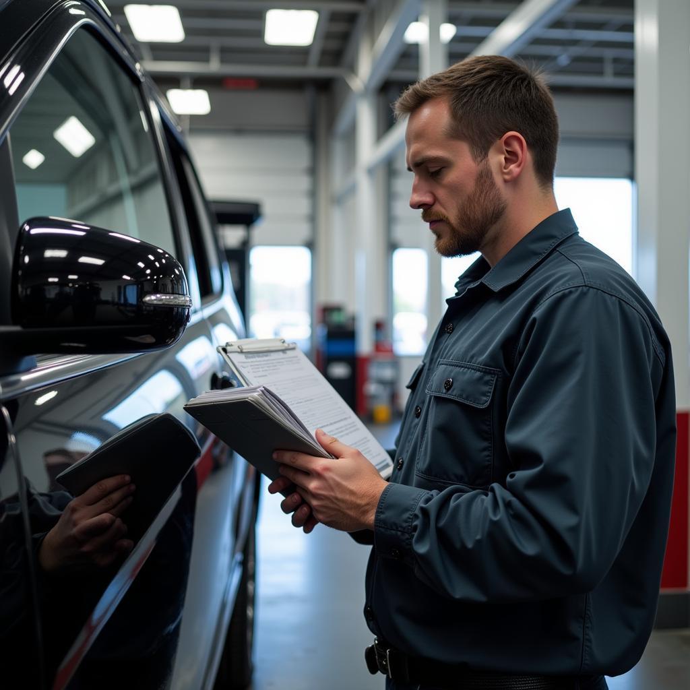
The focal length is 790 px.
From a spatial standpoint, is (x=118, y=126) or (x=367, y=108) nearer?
(x=118, y=126)

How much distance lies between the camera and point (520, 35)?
15.4 feet

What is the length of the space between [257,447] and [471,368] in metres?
0.33

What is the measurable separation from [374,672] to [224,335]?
0.99 metres

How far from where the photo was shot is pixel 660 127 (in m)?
3.27

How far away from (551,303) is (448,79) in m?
0.45

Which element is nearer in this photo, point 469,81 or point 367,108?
point 469,81

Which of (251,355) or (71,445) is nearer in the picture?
(71,445)

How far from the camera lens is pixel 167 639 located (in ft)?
3.49

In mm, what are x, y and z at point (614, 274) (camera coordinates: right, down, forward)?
(363, -95, 1058)

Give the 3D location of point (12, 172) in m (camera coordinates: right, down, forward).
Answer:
(-0.42, -0.22, 0.98)

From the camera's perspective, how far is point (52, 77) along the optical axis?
1.81 m

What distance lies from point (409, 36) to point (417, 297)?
556 cm

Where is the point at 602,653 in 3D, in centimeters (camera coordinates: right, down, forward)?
(35, 42, 108)

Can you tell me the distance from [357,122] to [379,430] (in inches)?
165

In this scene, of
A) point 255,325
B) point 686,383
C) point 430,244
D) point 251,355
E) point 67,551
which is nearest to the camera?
point 67,551

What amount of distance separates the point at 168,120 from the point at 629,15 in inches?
364

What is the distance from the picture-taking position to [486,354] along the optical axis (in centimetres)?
109

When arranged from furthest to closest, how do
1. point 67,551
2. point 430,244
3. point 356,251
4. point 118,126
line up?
point 356,251
point 430,244
point 118,126
point 67,551

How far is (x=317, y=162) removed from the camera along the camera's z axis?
13.9 m

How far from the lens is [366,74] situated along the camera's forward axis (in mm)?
9844

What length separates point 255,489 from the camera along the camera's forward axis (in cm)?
274

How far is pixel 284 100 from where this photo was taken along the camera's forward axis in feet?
44.8
